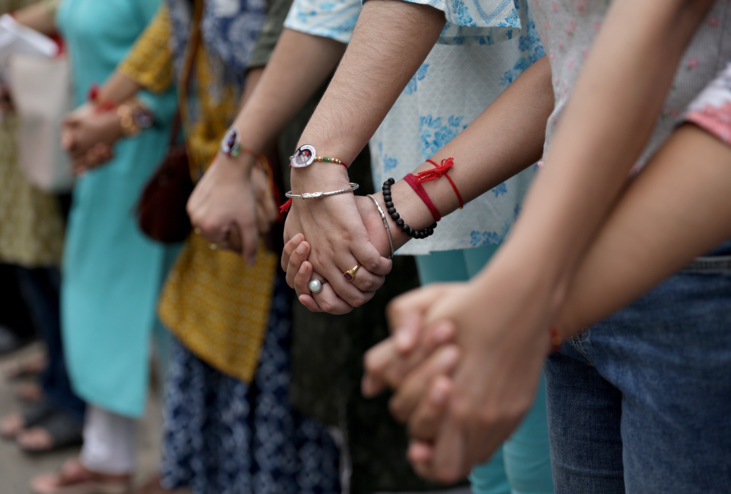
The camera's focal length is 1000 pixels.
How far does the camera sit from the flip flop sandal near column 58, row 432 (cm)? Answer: Estimated at 208.9 cm.
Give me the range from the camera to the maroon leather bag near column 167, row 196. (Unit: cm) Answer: The maroon leather bag near column 167, row 196 sits about 143.9 cm away.
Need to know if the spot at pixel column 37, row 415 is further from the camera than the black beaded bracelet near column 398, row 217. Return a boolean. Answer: True
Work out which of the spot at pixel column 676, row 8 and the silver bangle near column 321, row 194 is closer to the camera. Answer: The spot at pixel column 676, row 8 is nearer.
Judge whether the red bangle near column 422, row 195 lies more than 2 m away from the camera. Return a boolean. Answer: False
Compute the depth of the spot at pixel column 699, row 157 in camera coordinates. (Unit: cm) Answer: Roughly 68.2 cm.
